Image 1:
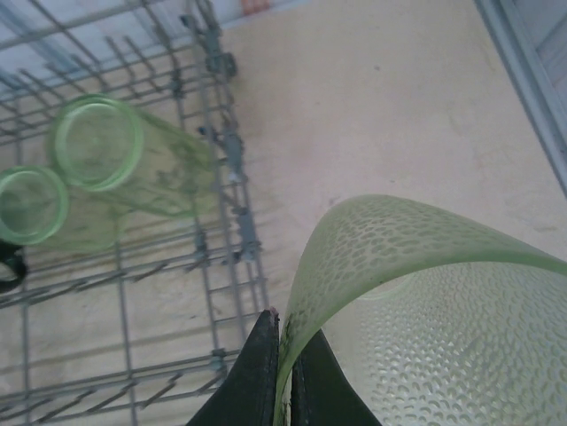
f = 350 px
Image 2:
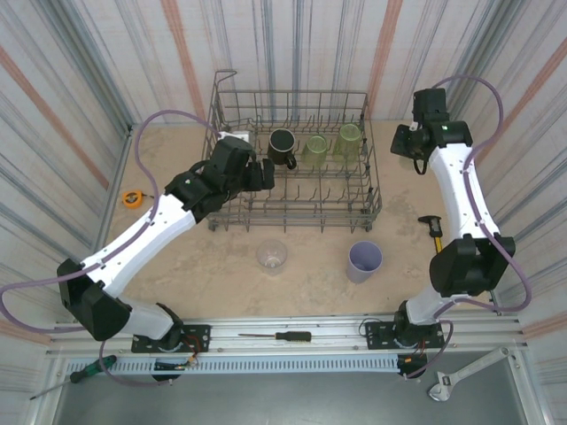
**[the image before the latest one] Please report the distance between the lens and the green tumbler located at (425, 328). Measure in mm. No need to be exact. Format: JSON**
{"result_mm": 131}

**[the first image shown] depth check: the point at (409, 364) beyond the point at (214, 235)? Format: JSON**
{"result": false}

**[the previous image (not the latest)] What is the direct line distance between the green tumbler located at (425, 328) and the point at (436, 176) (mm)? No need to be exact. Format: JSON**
{"result_mm": 262}

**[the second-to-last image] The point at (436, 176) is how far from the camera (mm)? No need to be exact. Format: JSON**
{"result_mm": 357}

